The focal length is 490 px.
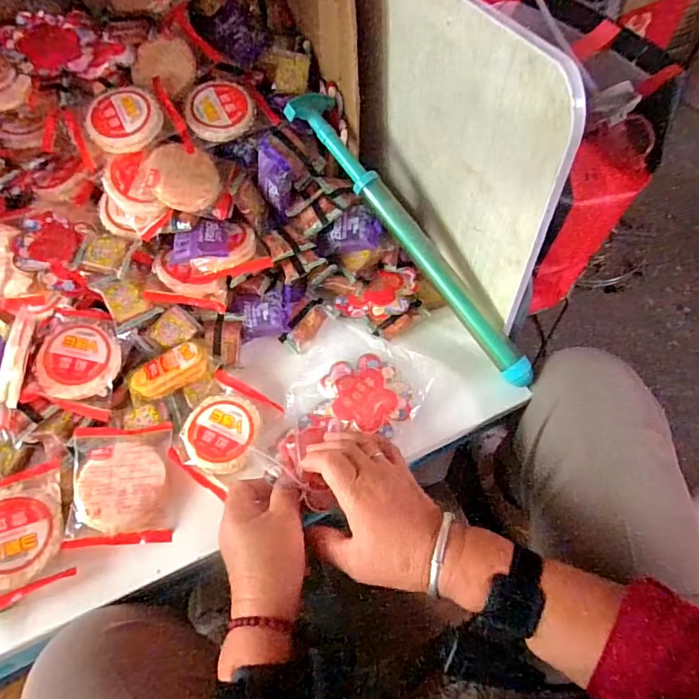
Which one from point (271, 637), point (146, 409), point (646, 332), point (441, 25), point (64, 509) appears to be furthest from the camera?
point (646, 332)

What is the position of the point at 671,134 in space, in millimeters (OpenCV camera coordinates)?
(1051, -701, 1603)

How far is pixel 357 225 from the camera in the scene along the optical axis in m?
0.553

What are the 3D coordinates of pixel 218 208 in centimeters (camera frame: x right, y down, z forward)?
(-14.3, -15.3, 53.4)

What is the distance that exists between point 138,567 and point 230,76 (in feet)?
1.769

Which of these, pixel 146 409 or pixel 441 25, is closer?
pixel 441 25

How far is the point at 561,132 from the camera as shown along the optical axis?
0.336 metres

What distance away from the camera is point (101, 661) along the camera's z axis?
0.377m

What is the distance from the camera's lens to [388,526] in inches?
14.99

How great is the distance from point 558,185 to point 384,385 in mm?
248

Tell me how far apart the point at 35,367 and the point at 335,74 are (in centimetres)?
45.7

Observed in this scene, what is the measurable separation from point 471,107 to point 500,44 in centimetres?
6.3

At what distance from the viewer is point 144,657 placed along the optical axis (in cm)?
38.4

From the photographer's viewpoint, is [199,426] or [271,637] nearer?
[271,637]

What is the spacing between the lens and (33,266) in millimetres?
518

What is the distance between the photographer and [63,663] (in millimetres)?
378

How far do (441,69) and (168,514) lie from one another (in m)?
0.479

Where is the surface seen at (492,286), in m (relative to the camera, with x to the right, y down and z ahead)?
(0.148, -0.066, 0.510)

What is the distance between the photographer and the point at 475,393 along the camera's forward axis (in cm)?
52.7

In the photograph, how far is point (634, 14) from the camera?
3.664 feet

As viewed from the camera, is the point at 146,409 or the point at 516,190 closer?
the point at 516,190

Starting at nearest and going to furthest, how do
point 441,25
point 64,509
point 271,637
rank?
point 271,637
point 441,25
point 64,509

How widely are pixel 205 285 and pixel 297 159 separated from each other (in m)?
0.184
